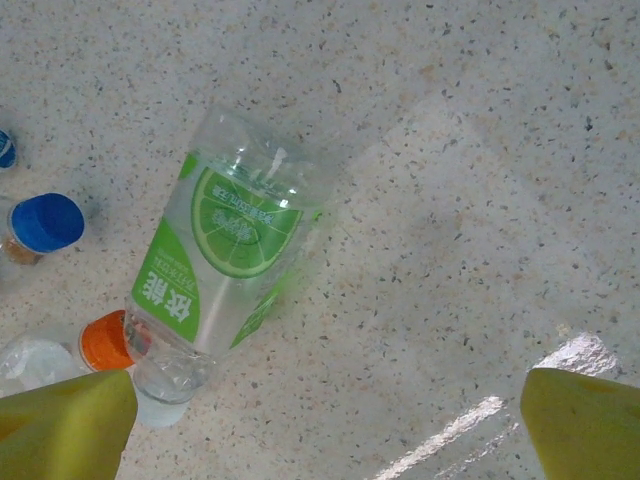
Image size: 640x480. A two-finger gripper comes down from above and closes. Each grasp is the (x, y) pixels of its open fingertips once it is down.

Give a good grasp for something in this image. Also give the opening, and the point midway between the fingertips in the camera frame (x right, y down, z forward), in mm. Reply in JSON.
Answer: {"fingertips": [[70, 187], [72, 262]], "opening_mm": 44, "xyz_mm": [-148, -11, 230]}

